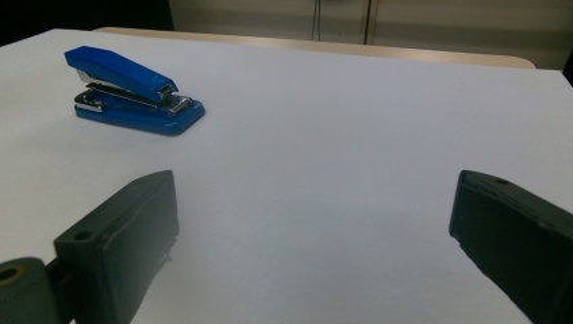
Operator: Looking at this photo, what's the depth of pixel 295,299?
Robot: 147mm
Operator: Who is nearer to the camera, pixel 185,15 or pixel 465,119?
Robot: Pixel 465,119
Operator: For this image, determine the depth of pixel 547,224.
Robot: 63mm
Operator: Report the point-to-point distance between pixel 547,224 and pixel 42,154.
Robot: 324mm
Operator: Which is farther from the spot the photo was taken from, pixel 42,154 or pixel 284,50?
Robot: Pixel 284,50
